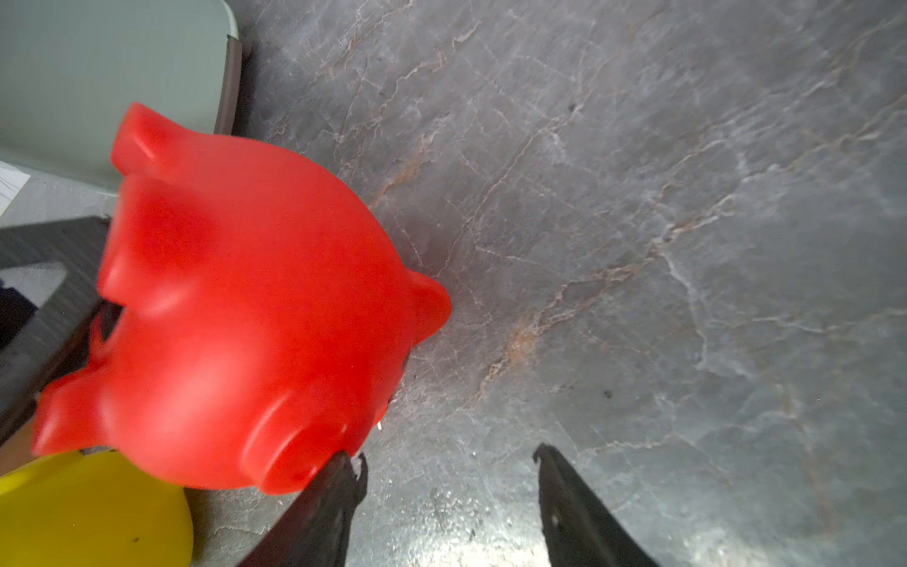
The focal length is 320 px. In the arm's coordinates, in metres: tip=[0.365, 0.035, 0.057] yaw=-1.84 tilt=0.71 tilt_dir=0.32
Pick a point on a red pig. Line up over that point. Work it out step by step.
Red pig: at (245, 319)
Where the gripper would land: (494, 417)
Offset right in the picture ≈ -0.033 m
Offset up in the picture ≈ 0.040 m
Picture right, in the arm's axes = (cos(yaw), sin(yaw)) = (cos(-1.84), sin(-1.84)) = (-0.266, -0.964)
Picture up, in the arm's axes = (-sin(yaw), cos(yaw)) = (0.964, -0.266)
Move = offset right · picture right + offset up · picture up = -0.033 · (-0.266, -0.964) + 0.040 · (0.964, -0.266) = (0.047, 0.021) m
Goal = tip + move = (0.365, 0.035) + (0.047, 0.021) = (0.412, 0.056) m
Distance to move = √(0.047² + 0.021²) = 0.051 m
Lined up to begin with (within 0.02 m)? 0.051 ≥ 0.02, so no
